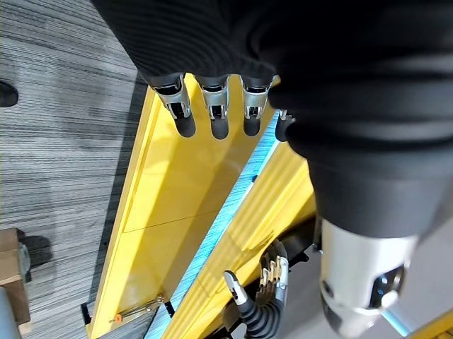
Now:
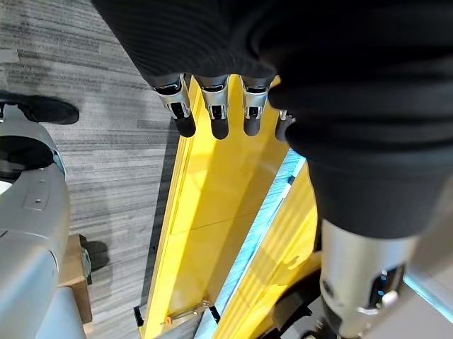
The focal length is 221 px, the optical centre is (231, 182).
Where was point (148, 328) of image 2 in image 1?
[96, 325]
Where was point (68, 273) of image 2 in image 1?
[1, 272]
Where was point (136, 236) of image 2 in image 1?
[85, 232]
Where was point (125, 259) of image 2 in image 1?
[71, 255]
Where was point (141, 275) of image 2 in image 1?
[89, 272]
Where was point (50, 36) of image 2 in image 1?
out of view
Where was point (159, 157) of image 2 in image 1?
[114, 149]
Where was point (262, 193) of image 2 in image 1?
[226, 191]
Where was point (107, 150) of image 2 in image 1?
[52, 138]
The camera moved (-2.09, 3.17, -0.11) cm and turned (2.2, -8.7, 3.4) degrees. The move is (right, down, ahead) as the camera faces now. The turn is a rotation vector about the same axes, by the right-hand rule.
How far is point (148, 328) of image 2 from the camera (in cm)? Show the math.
Same point in image 1: (96, 325)
Lens distortion: small
Without the rotation = (96, 325) rotated by (-2.2, 8.7, -3.4) degrees = (144, 333)
Parallax in y = 333 - 328 = 5 px, too small to triangulate
Depth ≈ 118.8 cm
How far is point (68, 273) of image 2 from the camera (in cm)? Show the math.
Same point in image 1: (1, 272)
Lens distortion: small
Without the rotation = (1, 272) rotated by (-2.2, 8.7, -3.4) degrees = (64, 281)
Parallax in y = 281 - 273 = 8 px, too small to triangulate
Depth ≈ 78.3 cm
